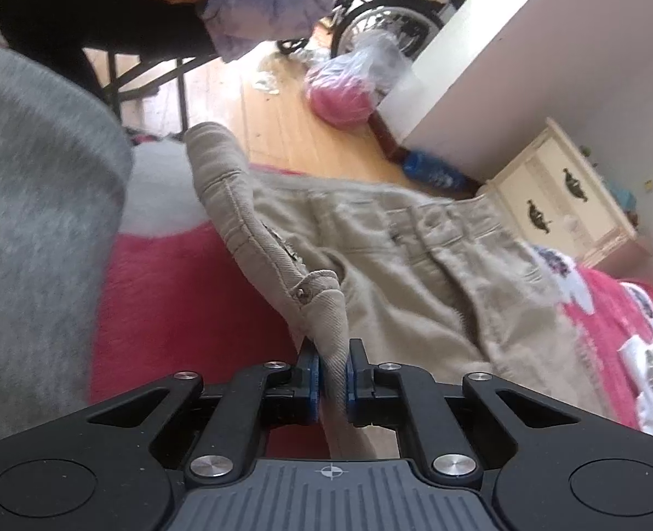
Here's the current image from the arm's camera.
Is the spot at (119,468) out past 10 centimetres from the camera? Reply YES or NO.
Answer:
NO
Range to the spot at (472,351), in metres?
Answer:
0.261 metres
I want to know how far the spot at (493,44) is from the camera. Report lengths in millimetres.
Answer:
1166 millimetres
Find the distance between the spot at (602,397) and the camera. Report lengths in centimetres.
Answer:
39.4 centimetres
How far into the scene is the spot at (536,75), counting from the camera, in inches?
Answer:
50.2 inches
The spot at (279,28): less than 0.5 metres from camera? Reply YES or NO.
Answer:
NO
